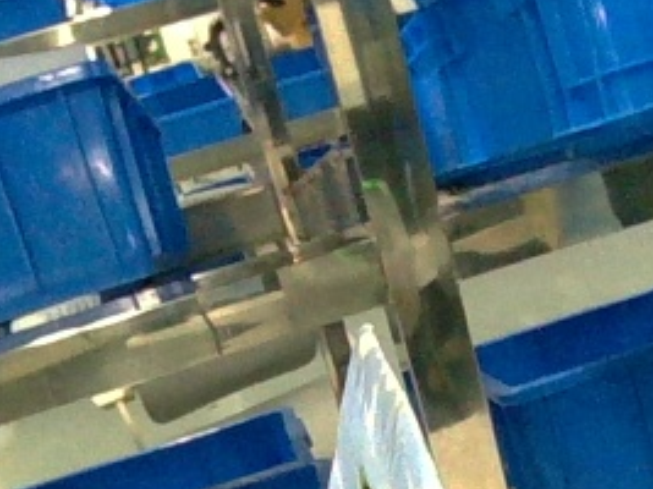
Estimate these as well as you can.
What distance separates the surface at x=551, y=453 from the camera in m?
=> Roughly 1.045 m
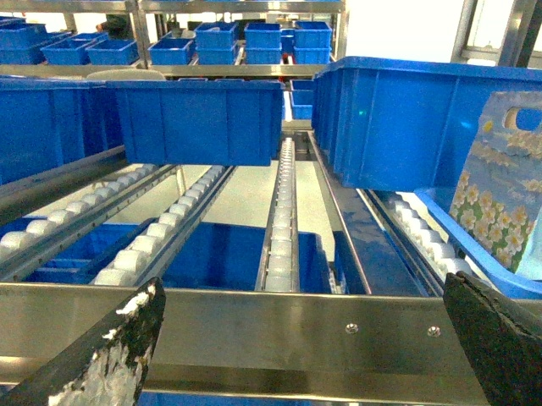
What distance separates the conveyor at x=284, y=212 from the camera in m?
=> Roughly 0.467 m
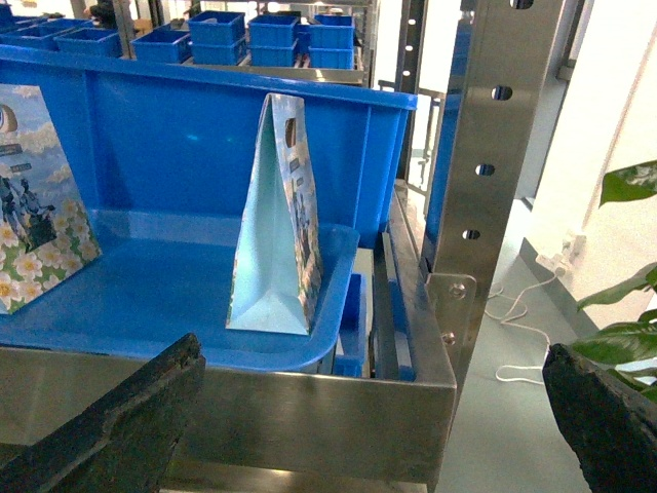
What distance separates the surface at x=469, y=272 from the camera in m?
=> Roughly 0.335 m
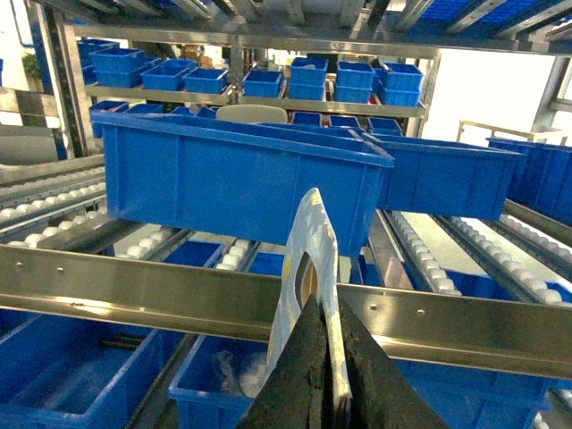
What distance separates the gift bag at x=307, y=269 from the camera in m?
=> Roughly 0.123 m
